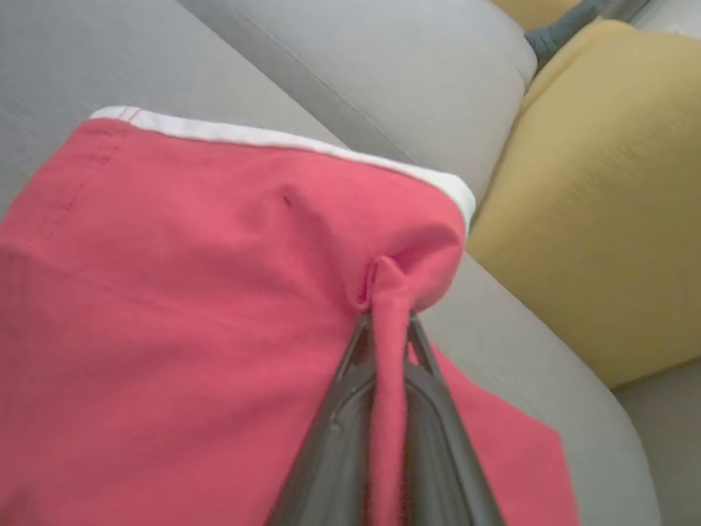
- What's the distance between the point at 594,324 and the point at 561,385, in millimetres?
- Estimated: 131 mm.
- What's the distance between the point at 136,98 and the point at 266,54, in millimetres?
- Estimated: 297 mm.
- What's the distance between the point at 63,98 and the point at 396,123, in millimetres?
- Estimated: 405 mm.
- Need depth of the point at 594,324 from the camera. Use millimetres.
- Maybe 430 mm.
- How far does the point at 266,54 lie from the point of view of this shot, in millimetres?
- 505 mm, roughly.
- How far into the scene is the point at 27,25, counting from the camera, in millimetres?
- 248 mm.
- Find out if the point at 63,98 is farther than 100 mm from the camera
(Y/N)
- Y
